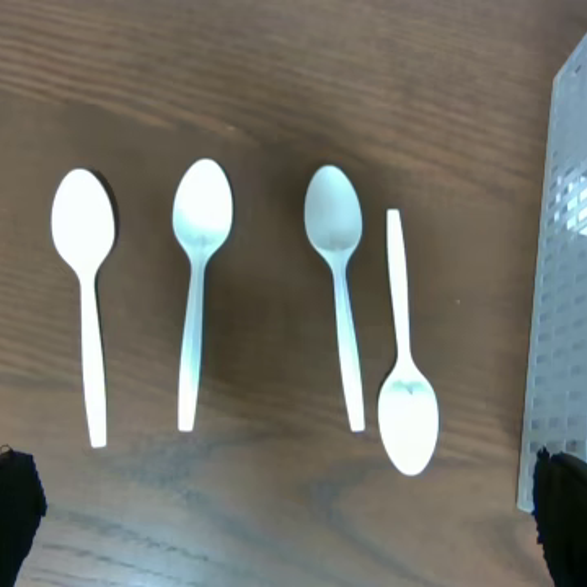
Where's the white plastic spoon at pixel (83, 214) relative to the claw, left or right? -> left
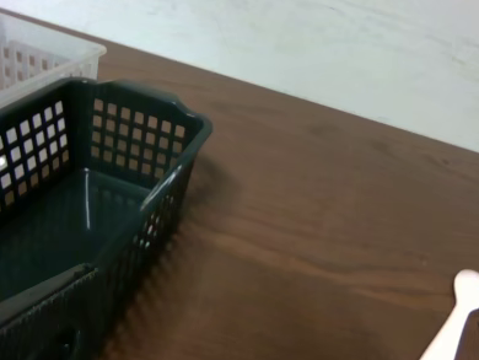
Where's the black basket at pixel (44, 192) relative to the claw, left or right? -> left
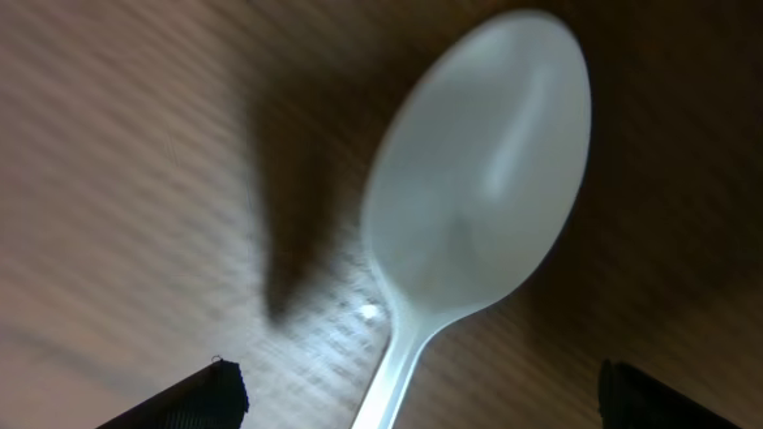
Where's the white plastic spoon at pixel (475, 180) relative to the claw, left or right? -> right
